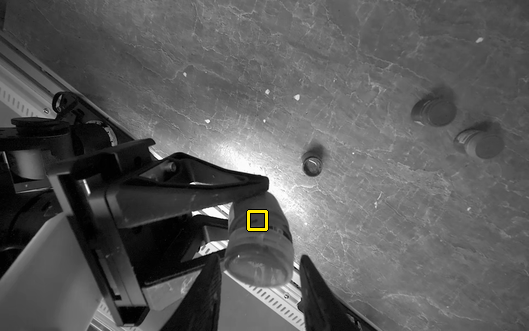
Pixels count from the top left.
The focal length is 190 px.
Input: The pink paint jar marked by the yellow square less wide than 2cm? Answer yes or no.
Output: no
